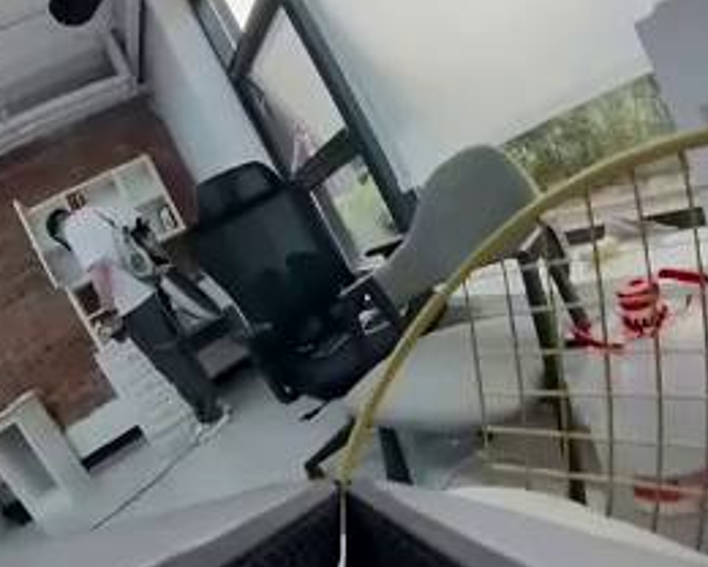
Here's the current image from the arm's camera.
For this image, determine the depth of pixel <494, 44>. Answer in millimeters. 1114 millimeters
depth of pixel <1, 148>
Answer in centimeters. 249 centimeters
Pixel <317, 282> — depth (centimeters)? 149 centimeters
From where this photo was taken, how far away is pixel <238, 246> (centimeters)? 142 centimeters
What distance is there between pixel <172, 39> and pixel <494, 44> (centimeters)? 206 centimeters
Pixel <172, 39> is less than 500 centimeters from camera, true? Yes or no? yes
